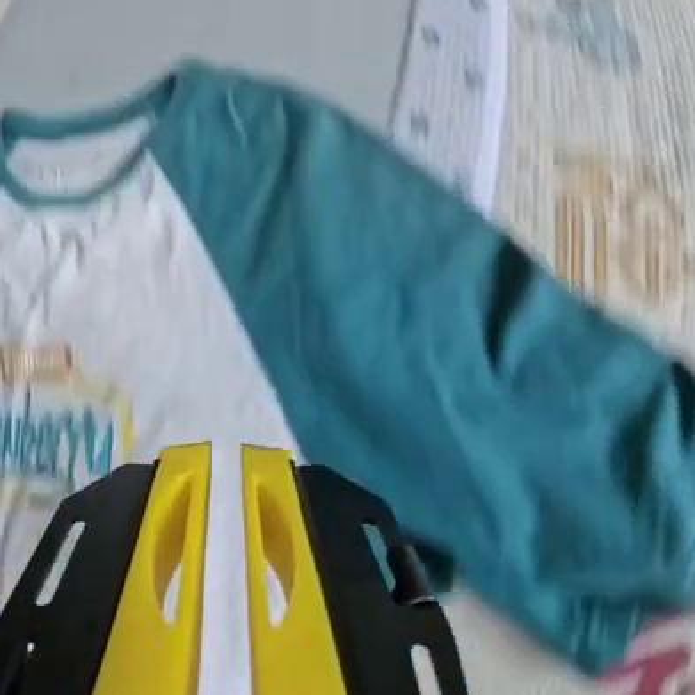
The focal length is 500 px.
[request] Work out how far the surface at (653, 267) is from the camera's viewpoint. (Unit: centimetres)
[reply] 28.5 cm
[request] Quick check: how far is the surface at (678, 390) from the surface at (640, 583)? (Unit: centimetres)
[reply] 11.0 cm
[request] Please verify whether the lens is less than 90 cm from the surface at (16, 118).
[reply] yep
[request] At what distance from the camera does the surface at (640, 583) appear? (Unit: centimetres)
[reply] 24.8 cm
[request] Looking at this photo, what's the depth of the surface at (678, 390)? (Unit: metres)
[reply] 0.265 m
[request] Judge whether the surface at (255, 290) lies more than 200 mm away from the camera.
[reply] yep
